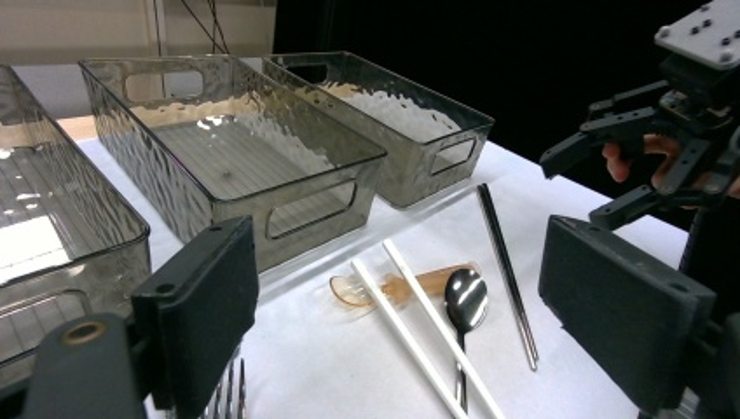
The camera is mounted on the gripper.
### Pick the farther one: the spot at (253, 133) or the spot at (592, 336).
The spot at (253, 133).

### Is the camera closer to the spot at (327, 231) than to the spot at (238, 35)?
Yep.

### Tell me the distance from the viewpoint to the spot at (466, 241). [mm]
368 millimeters.

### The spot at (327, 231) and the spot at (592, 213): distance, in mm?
200 millimeters.

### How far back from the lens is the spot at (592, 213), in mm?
268 millimeters.

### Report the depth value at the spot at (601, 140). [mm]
301 millimeters.

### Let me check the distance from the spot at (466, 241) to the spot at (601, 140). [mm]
142 millimeters.

